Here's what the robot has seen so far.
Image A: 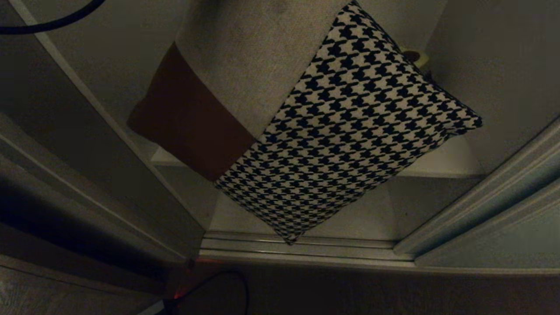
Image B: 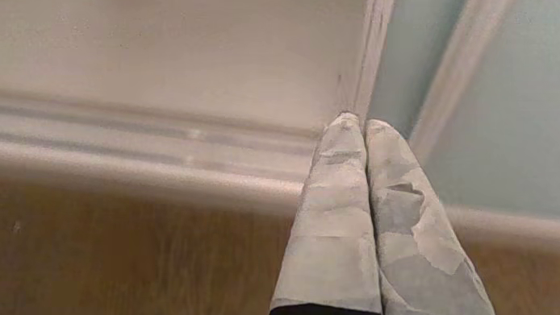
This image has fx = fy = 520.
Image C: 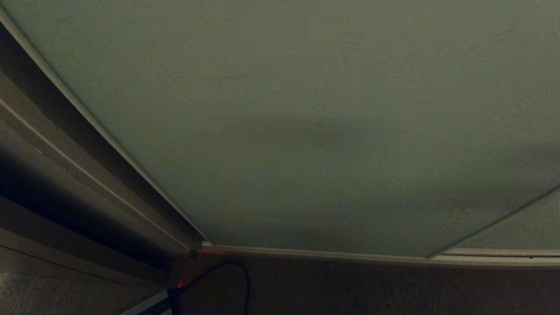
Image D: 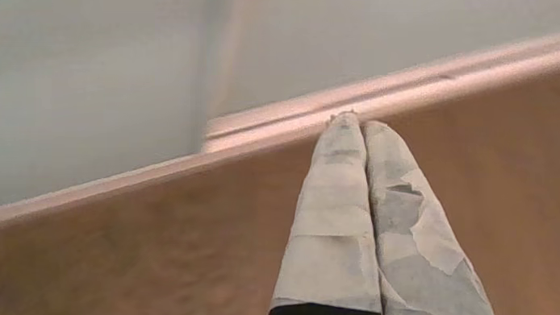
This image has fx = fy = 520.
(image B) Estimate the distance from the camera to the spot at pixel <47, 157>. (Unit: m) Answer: 0.746
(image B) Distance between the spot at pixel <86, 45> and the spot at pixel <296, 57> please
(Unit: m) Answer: 0.323
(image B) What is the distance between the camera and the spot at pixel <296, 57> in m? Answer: 0.797
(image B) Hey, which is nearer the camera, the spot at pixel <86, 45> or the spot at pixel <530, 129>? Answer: spot at pixel <530, 129>
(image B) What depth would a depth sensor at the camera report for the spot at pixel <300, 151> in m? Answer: 0.739
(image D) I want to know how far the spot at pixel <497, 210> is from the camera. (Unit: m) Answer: 0.989
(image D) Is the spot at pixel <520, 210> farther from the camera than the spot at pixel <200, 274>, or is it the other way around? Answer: spot at pixel <520, 210>
